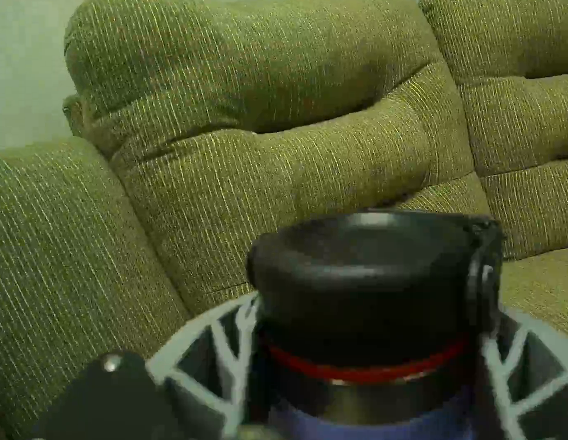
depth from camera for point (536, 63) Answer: about 803 millimetres
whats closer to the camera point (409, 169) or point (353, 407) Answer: point (353, 407)
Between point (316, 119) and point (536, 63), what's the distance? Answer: about 556 millimetres
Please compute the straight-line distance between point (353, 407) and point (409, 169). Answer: about 701 millimetres
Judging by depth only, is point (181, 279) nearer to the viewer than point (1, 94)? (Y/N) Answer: Y
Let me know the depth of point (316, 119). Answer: about 745 millimetres
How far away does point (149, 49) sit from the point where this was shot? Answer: about 580 millimetres
